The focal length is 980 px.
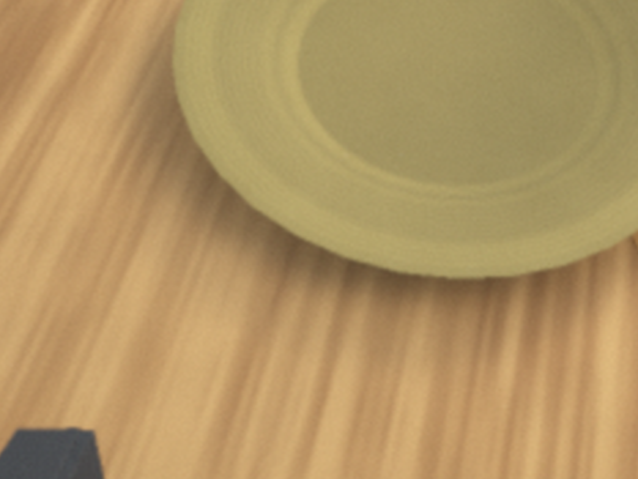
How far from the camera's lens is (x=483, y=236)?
26.0cm

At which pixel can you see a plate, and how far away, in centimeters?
(444, 75), 30.0 centimeters

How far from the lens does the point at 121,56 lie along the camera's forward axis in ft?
1.02

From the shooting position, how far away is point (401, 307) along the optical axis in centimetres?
26.4

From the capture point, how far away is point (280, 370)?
0.837ft

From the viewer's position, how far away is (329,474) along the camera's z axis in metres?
0.24

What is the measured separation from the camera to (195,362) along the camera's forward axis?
0.26 m

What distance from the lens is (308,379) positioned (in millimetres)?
254
